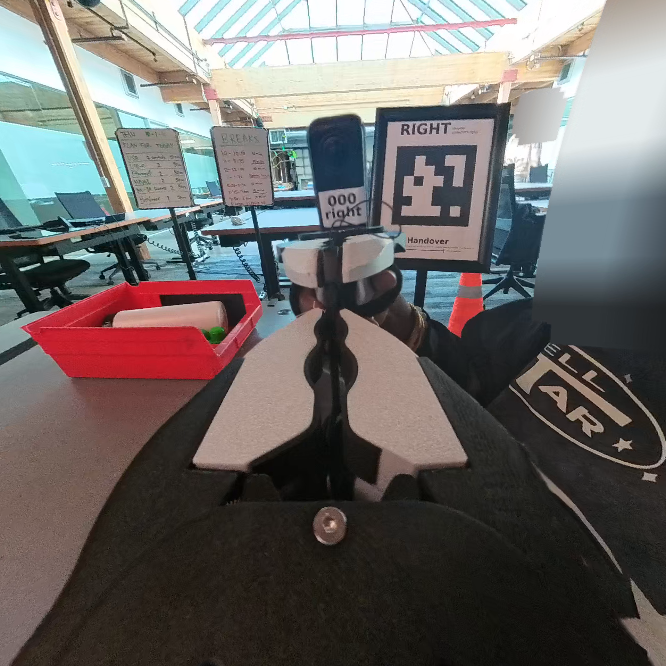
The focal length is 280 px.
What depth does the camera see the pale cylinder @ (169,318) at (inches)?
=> 20.3 in
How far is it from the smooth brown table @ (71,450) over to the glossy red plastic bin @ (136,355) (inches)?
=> 5.5 in
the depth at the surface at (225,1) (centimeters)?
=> 491.7 cm
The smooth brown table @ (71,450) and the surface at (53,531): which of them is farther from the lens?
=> the smooth brown table @ (71,450)
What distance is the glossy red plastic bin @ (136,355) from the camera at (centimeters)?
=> 42.9 cm
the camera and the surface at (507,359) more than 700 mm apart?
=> nope
